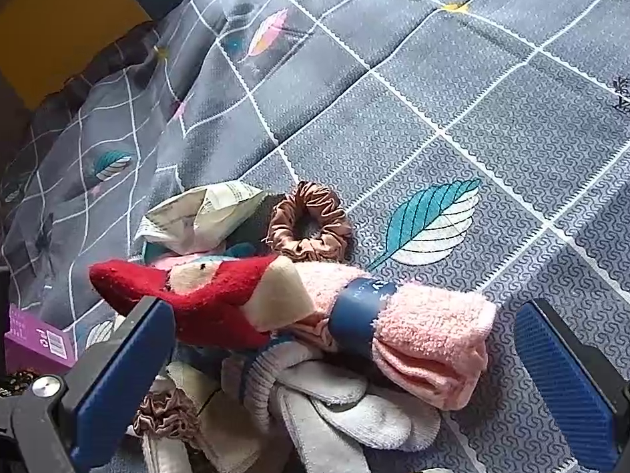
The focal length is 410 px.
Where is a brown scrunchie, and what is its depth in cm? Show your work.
Position in the image: (313, 198)
Edge pixels: (272, 213), (352, 233)
Size in pixels = sqrt((352 - 272)**2 + (233 - 213)**2) = 82 px
Actual size ~ 5.5 cm
Distance from the camera = focal length * actual size / size in pixels = 410 * 5.5 / 82 = 27.5 cm
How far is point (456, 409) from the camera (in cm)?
17.1
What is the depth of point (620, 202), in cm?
18.8
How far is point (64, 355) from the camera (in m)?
0.313
